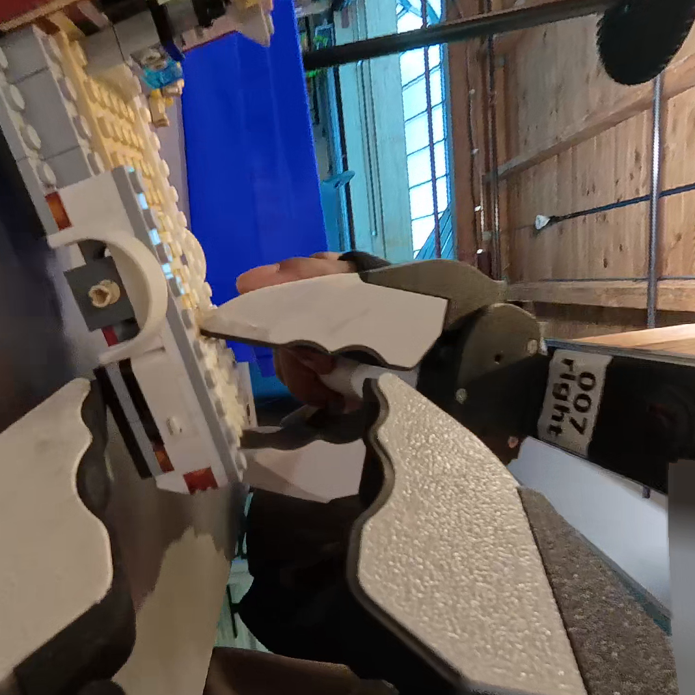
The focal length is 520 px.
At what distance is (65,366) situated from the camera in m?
0.151

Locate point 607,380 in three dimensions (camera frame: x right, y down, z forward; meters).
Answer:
(0.089, 0.015, 0.213)

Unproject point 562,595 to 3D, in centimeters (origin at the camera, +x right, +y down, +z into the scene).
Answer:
(2.8, 3.5, 7.5)

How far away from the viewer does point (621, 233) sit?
4.703 metres

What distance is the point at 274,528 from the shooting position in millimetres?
416

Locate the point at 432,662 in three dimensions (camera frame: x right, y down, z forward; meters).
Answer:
(0.010, 0.039, 0.062)

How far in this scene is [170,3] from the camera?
13.1cm

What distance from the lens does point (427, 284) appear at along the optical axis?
0.201 metres

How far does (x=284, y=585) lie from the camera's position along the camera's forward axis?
405 millimetres

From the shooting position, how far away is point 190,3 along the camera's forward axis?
5.23 inches

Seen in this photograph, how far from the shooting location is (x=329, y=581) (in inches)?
15.31

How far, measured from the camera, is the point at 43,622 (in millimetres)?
56
